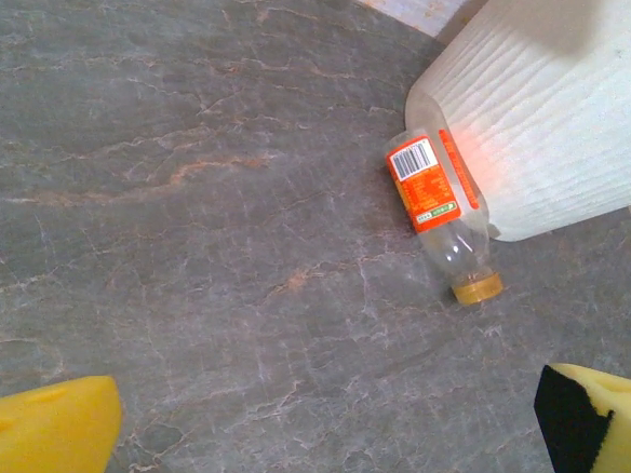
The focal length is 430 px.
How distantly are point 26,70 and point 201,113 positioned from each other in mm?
114

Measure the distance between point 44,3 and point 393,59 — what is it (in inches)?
13.14

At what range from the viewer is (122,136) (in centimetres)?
29.2

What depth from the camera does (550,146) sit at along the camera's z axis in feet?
1.03

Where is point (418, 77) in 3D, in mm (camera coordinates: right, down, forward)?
(120, -185, 487)

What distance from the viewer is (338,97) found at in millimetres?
409

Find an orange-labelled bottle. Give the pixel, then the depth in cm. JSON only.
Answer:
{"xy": [434, 191], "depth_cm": 34.9}

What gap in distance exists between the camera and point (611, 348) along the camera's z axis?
479 mm

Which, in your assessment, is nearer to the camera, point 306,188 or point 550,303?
point 306,188

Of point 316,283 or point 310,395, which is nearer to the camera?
point 310,395

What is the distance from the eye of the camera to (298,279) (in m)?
0.32

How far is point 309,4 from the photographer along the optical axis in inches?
17.29

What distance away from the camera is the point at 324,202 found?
35.5cm

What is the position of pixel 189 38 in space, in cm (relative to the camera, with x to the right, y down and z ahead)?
(-10.4, -16.4, 34.9)

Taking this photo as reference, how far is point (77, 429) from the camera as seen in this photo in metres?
0.08

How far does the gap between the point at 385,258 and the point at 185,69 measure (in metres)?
0.23

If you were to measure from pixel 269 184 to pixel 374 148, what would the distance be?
12.6 cm

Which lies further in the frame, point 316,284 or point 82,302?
point 316,284
